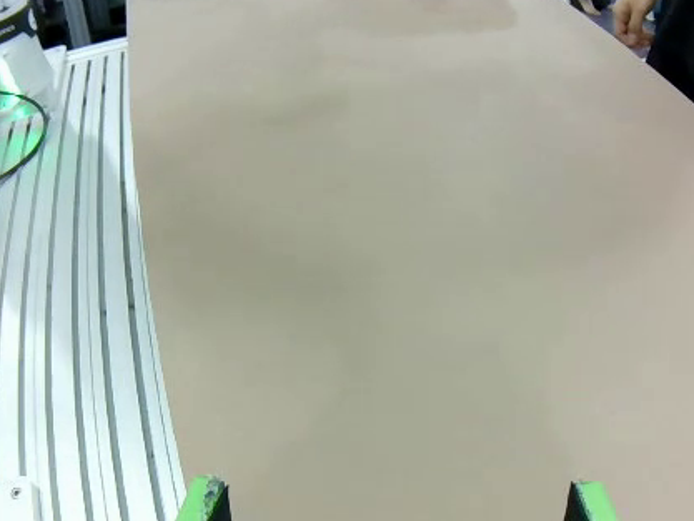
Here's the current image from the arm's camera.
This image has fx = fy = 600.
Please tell me the depth of pixel column 430, row 110 as seen from the camera.
Answer:
Approx. 55.0 centimeters.
Please tell me the depth of pixel column 545, row 87 as seen from the camera.
Answer:
Approx. 59.3 centimeters.
Please tell me the depth of pixel column 428, row 450 as seen from the camera.
Answer:
Approx. 31.8 centimeters.
Please tell me the depth of pixel column 370, row 393 as seen from the camera.
Answer:
Approx. 34.4 centimeters.
Please tell me the depth of pixel column 288, row 308 as seen from the camera.
Answer:
Approx. 38.6 centimeters.
